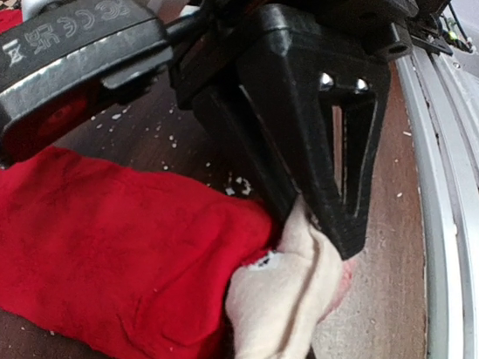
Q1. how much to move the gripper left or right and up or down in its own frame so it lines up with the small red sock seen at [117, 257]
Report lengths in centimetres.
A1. left: 5.9, up: 2.1

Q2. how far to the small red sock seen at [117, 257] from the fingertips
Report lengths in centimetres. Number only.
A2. 6.5

